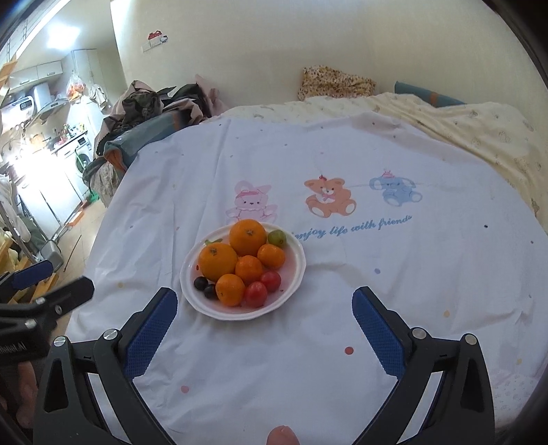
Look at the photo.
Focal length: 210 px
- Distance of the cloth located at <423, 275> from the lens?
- 10.2in
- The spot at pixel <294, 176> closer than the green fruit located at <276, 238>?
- No
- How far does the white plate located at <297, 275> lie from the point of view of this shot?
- 11.7in
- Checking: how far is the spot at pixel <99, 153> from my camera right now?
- 24.3in
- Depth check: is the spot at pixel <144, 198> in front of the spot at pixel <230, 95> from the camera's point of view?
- Yes
